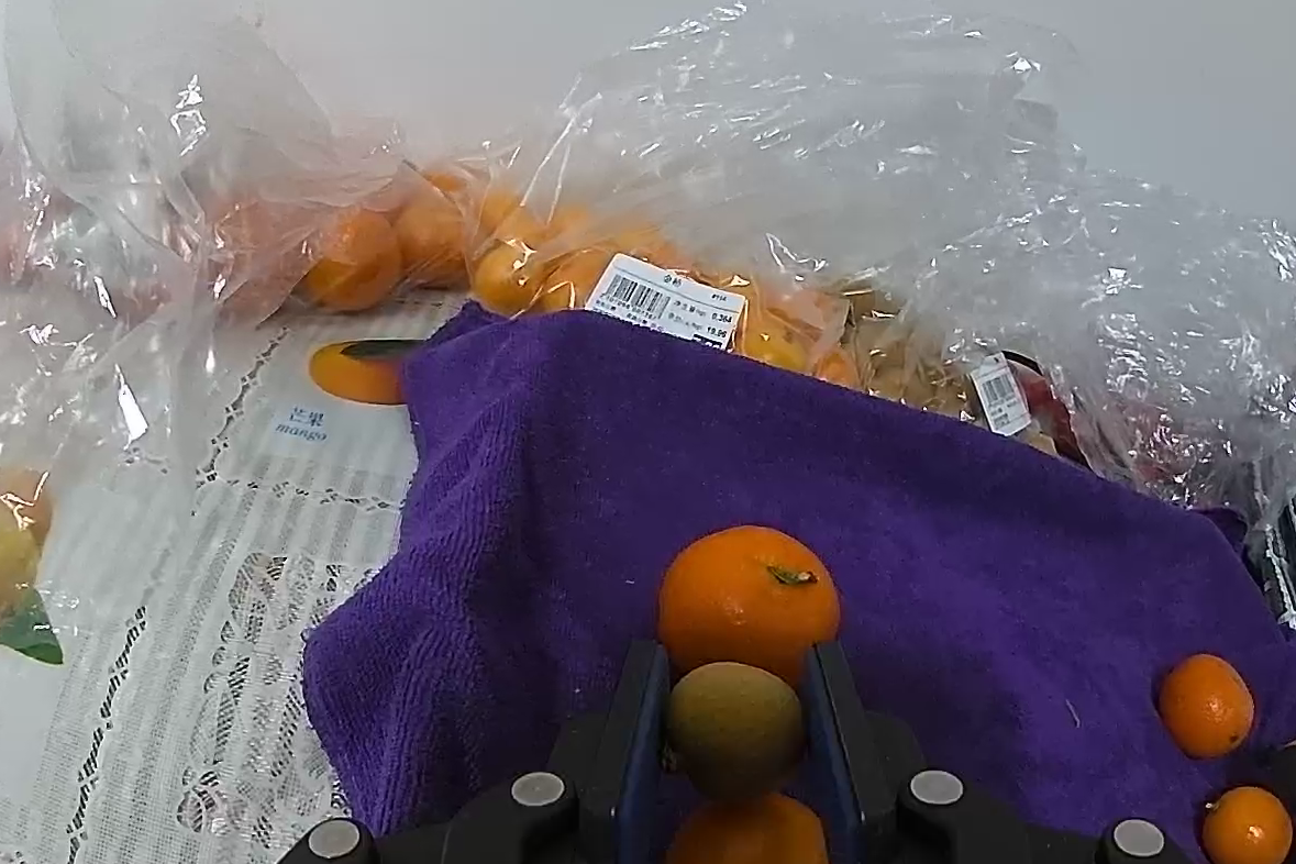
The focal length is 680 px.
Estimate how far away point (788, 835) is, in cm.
10.9
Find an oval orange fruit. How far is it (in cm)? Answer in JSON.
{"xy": [1205, 699], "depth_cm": 19.1}
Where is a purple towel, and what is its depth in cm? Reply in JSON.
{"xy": [1021, 600], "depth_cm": 23.3}
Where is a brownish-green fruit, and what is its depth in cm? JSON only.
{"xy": [734, 724], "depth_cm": 10.4}
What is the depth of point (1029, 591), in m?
0.239
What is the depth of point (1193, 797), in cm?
18.2
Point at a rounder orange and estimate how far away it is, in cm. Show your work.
Location: (746, 596)
Opposite edges: (660, 593), (840, 612)
Size in the image = √((840 - 660)² + (612 - 593)²) = 181 px
Actual size ≈ 4.1 cm
Depth = focal length × actual size / size in the image = 680 × 4.1 / 181 = 15.4 cm
